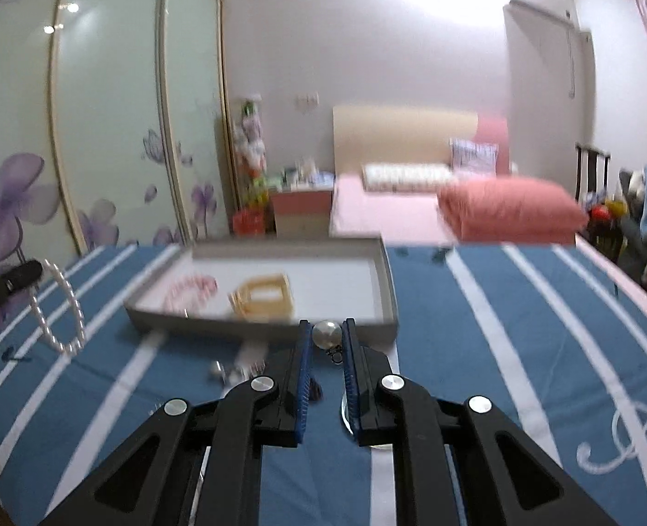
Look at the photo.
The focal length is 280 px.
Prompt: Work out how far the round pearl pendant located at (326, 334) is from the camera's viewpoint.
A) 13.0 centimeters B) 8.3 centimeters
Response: A)

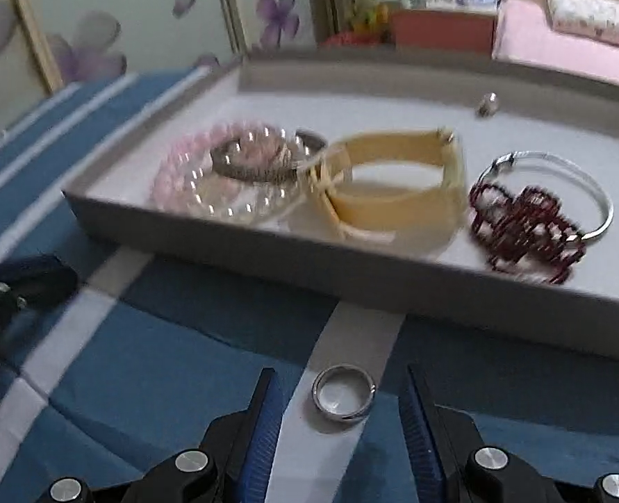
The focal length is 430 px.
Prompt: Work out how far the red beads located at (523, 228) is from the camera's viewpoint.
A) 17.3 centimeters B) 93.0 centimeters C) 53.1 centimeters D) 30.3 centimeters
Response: A)

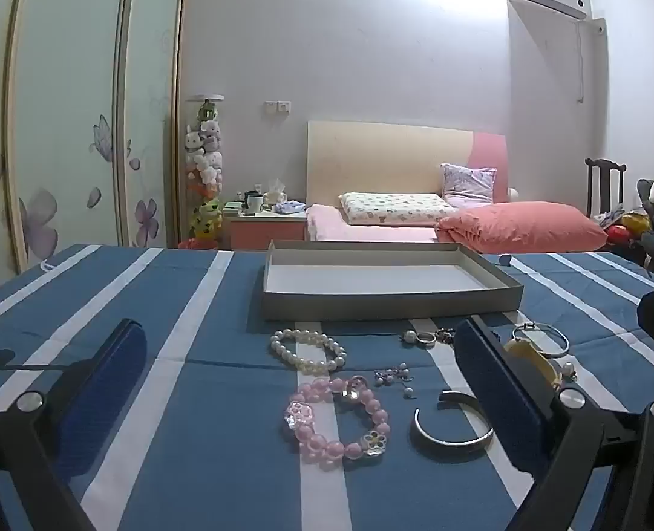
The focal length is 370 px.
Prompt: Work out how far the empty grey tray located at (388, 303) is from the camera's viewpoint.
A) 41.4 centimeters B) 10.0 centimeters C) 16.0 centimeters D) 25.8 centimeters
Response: A)

